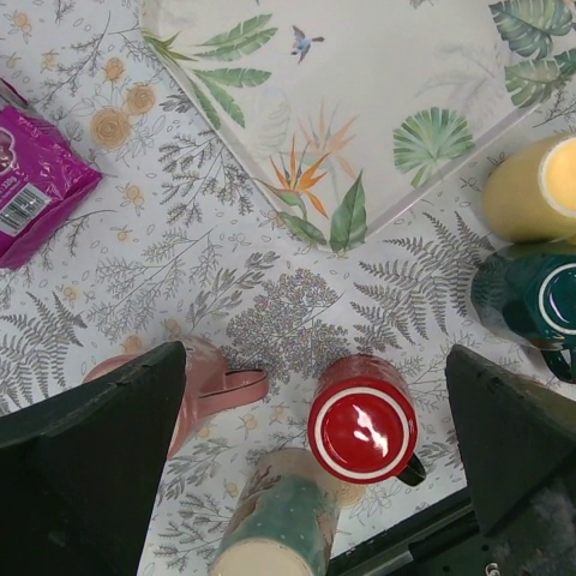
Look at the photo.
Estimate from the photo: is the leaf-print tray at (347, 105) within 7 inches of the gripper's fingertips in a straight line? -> No.
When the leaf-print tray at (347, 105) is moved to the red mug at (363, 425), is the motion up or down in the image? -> Down.
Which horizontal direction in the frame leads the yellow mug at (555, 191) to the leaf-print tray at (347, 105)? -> Left.
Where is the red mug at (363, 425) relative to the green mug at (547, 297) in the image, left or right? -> Left.
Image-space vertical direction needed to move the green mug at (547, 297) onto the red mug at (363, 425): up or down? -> Down.
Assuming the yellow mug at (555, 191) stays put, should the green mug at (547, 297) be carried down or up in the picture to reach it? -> Up.
